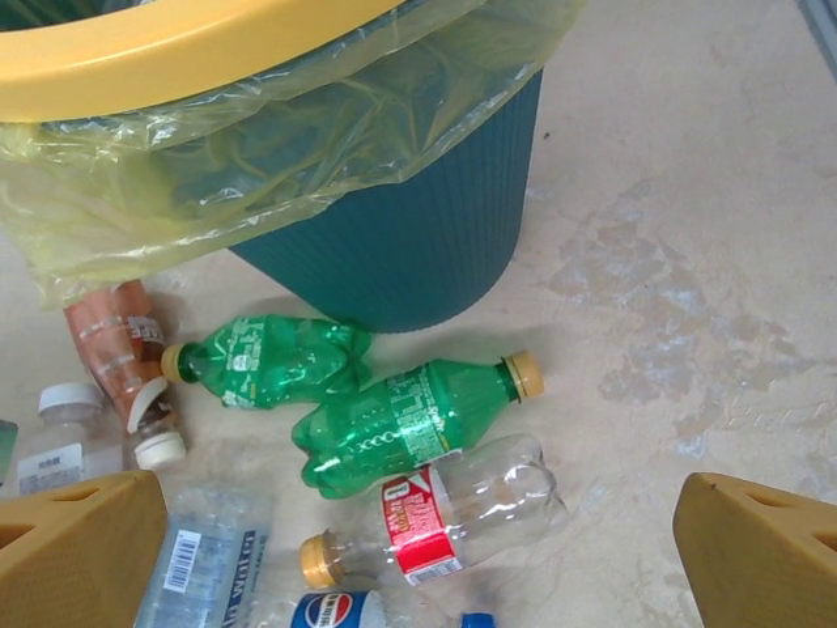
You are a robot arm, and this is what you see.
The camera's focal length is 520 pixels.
With columns numbered from the right edge, is the column shift that would bring the white cap located at <158, 452> to the centre positive or negative?

negative

To wedge a folded napkin into the gap between the green bottle located at <423, 415> and the white cap located at <158, 452>, which side of the green bottle located at <423, 415> should it go against, from the camera's view: right or left?

left

